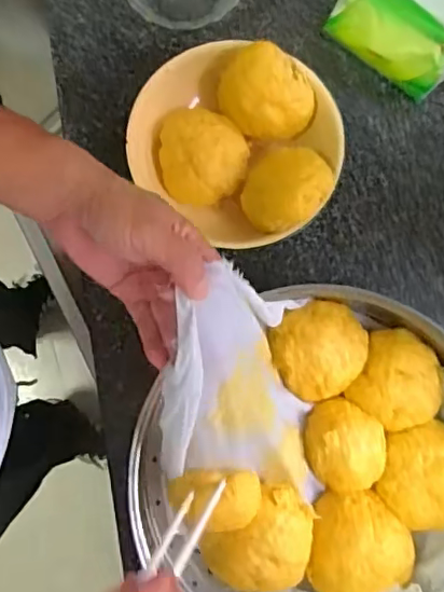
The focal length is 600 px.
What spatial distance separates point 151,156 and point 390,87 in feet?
0.899

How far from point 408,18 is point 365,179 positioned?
16.7cm

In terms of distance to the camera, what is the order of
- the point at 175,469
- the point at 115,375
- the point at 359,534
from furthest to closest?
the point at 115,375 → the point at 359,534 → the point at 175,469

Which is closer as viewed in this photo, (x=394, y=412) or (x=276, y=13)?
(x=394, y=412)

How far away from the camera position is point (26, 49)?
48.57 inches

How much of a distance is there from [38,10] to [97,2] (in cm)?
63.0

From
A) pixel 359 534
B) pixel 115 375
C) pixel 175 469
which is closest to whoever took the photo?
pixel 175 469

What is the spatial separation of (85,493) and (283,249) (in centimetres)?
90.2

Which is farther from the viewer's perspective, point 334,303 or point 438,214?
point 438,214

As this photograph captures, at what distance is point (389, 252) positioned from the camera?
2.154ft

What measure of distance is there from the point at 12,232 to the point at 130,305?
0.942 m

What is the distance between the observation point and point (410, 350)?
582mm

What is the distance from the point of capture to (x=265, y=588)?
0.561m

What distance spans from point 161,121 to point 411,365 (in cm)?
33.7

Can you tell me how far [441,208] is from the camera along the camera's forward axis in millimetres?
661

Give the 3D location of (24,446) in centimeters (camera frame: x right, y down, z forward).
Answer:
(-40.3, 30.2, 123.4)

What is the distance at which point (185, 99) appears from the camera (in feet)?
1.989

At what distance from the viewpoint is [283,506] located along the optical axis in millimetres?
547

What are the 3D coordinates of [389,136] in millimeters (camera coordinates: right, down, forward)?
(182, -175, 654)

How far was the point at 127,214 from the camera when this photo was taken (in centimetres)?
37.9

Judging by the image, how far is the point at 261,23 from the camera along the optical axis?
652 mm

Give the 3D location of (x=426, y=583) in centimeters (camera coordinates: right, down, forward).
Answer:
(17.7, 24.9, 58.2)
